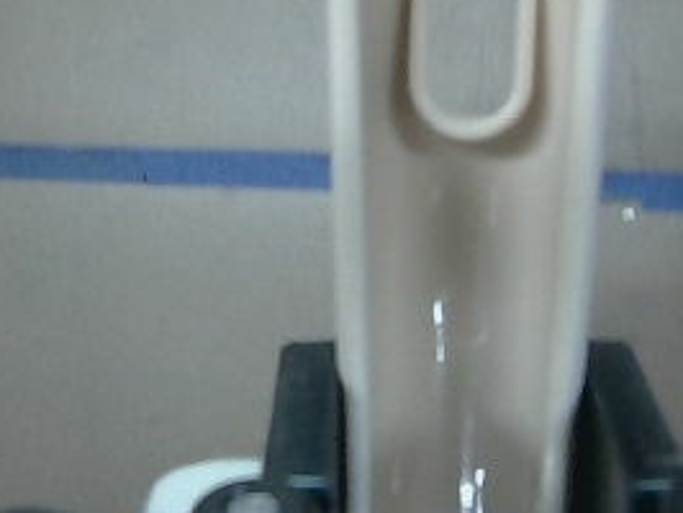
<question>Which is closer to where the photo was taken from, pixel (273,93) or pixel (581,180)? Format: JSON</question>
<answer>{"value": "pixel (581,180)"}</answer>
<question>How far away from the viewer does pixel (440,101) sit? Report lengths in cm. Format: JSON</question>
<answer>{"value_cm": 29.9}</answer>
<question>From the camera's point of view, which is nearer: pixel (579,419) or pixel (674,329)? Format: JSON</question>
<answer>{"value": "pixel (579,419)"}</answer>
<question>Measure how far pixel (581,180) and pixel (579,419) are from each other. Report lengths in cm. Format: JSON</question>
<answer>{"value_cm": 2.9}</answer>
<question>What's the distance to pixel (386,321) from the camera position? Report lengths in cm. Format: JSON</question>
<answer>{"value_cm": 16.0}</answer>
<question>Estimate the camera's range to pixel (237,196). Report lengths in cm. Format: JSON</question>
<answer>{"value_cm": 31.5}</answer>
